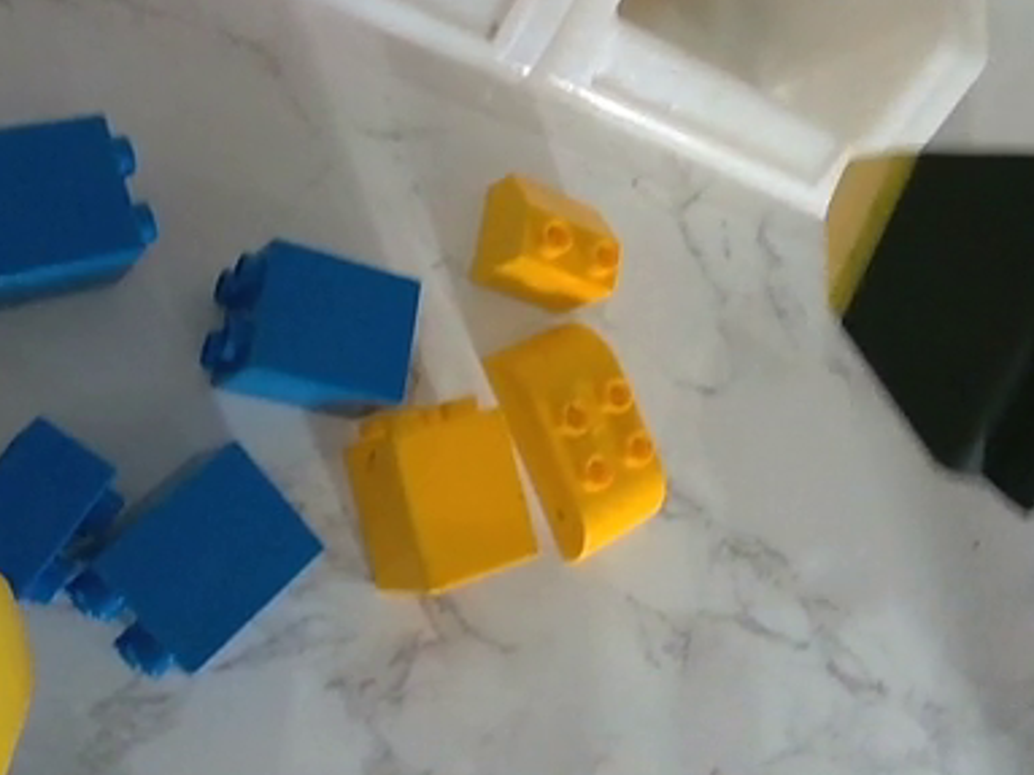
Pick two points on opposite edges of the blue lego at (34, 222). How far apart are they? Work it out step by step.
True size ≈ 3.7 cm
Endpoints: (11, 128), (52, 296)
Size in the image = √((52 - 11)² + (296 - 128)²) = 173 px
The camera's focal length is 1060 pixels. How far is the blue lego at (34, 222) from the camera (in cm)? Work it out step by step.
Depth = focal length × true size / size in the image = 1060 × 3.7 / 173 = 22.7 cm
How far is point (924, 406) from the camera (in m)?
0.18
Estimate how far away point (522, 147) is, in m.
0.33
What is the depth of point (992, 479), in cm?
17.9
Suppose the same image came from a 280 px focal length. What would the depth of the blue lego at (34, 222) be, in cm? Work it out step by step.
Depth = focal length × true size / size in the image = 280 × 3.7 / 173 = 6.0 cm
